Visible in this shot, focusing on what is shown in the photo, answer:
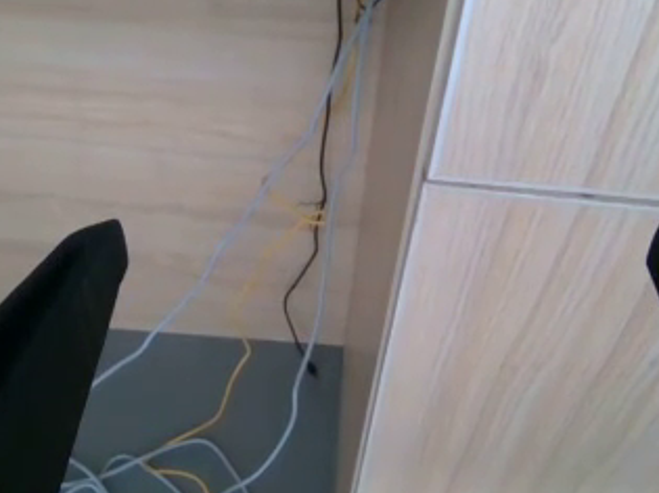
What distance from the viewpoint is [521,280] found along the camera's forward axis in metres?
0.45

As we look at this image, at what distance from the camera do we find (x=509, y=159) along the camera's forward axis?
379 mm

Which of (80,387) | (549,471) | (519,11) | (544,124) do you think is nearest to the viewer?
(80,387)

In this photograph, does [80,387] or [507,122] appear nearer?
[80,387]

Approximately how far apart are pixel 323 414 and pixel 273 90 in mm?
552

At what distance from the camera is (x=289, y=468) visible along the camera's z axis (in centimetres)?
111.9

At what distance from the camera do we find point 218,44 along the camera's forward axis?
88.9cm

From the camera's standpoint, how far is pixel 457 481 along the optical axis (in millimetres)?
639

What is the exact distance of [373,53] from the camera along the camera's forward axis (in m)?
0.85

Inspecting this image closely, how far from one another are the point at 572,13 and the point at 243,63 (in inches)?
24.88

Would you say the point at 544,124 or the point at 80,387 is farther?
the point at 544,124

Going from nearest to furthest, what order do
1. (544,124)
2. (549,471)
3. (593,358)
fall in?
(544,124), (593,358), (549,471)

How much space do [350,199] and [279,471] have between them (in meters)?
0.45

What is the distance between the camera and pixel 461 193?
397mm

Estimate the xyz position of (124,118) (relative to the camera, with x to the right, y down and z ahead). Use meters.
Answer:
(-0.276, -0.171, 0.976)

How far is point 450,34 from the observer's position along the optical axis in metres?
0.33

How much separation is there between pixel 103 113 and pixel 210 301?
0.39 meters

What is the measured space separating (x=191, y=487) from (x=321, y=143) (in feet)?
1.86

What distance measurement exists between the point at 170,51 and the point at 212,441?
613 millimetres

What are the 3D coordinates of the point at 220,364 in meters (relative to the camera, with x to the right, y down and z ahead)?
(-0.188, 0.210, 1.237)

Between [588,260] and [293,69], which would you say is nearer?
[588,260]

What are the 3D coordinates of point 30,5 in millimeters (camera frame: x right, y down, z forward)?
(-359, -289, 874)

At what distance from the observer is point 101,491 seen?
1.08 m
